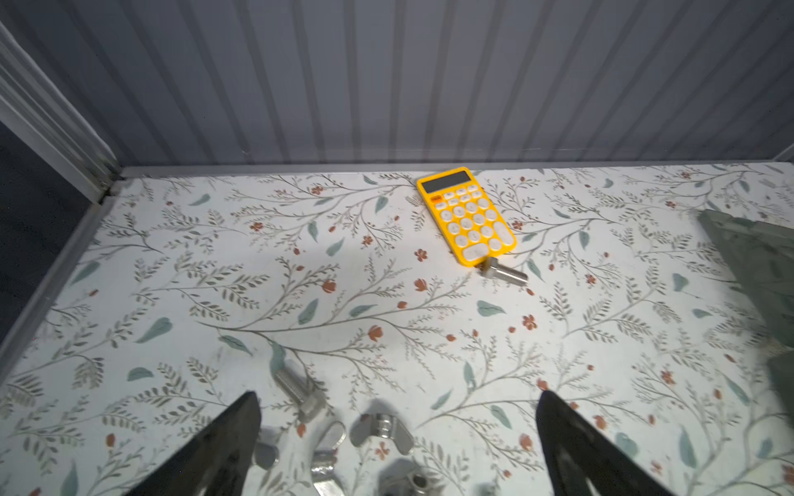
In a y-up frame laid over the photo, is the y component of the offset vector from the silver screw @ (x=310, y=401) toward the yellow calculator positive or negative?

positive

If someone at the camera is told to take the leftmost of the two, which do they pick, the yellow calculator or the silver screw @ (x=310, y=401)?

the silver screw

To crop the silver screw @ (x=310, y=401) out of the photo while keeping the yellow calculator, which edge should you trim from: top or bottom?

bottom

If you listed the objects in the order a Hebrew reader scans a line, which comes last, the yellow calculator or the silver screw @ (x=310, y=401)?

the silver screw

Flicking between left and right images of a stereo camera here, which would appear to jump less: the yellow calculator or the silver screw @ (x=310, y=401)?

the yellow calculator

